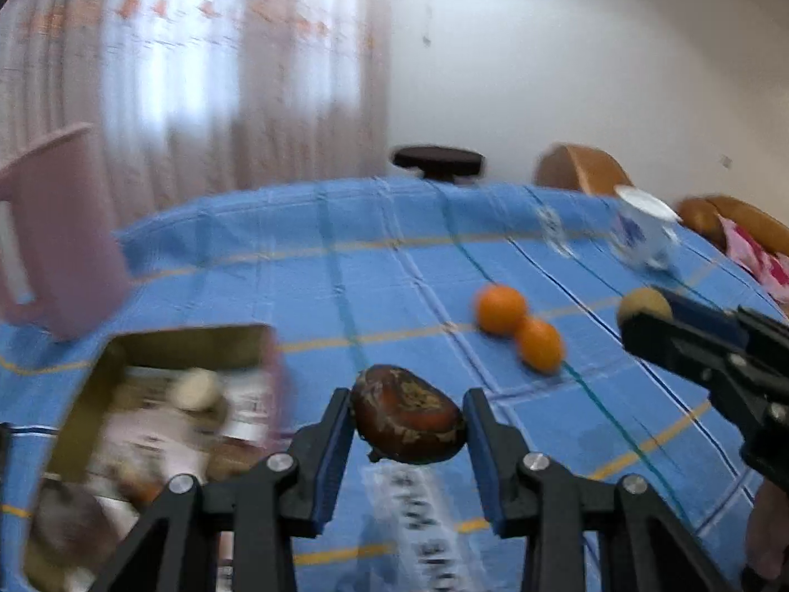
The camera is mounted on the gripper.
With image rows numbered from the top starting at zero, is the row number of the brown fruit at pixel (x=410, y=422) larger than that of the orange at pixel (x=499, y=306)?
Yes.
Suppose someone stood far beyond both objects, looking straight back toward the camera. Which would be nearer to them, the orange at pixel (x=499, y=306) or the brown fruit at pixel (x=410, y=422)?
The orange.
